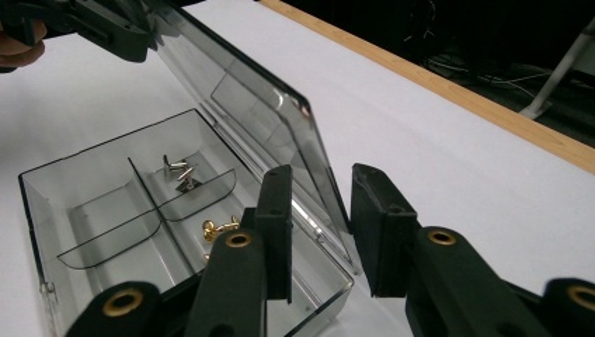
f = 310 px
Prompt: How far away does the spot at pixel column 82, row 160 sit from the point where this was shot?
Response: 21.0 cm from the camera.

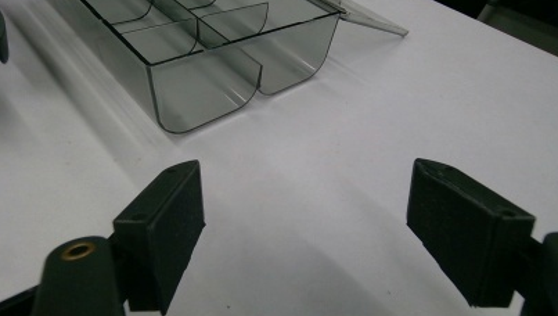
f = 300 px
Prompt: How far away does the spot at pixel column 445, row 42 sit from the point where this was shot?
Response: 28.6 cm from the camera.

